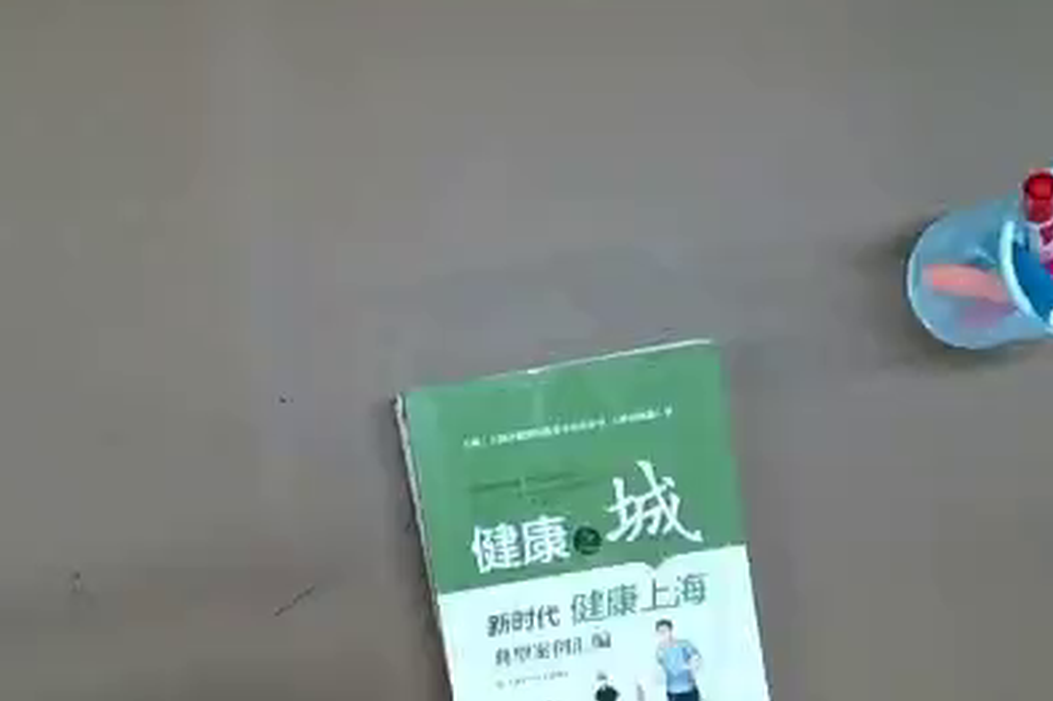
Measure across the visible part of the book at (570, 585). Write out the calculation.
Real span ≈ 17.4 cm
Edges: (436, 609), (748, 554)
Apparent span = √((748 - 436)² + (609 - 554)²) = 317 px
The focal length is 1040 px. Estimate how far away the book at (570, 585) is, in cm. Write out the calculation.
Depth = focal length × real span / apparent span = 1040 × 17.4 / 317 = 57.1 cm
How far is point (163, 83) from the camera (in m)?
0.593
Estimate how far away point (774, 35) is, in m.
0.606
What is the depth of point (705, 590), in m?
0.565
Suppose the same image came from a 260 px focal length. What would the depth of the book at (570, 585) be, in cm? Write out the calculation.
Depth = focal length × real span / apparent span = 260 × 17.4 / 317 = 14.3 cm
